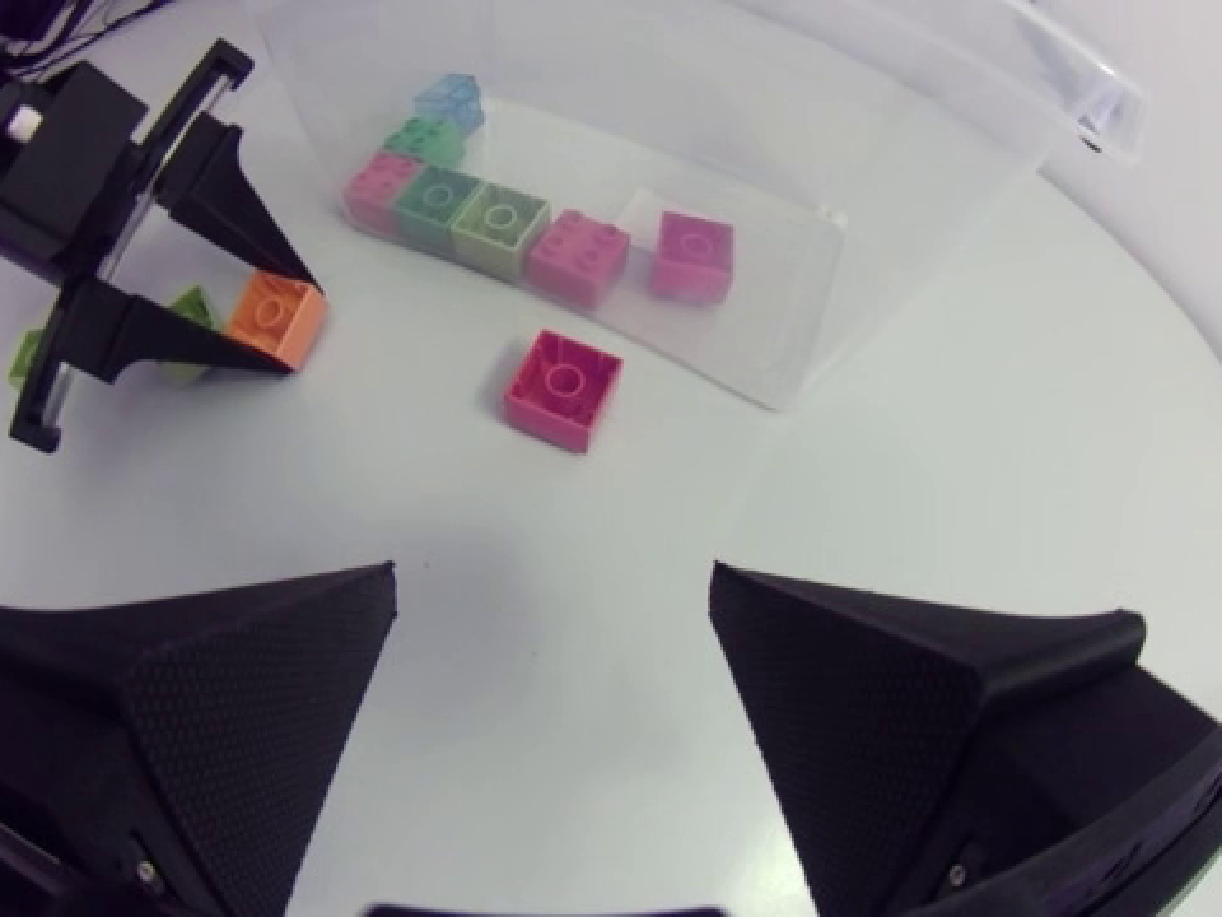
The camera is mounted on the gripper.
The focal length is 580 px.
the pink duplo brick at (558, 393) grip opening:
33 millimeters
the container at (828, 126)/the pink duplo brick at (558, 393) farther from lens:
the pink duplo brick
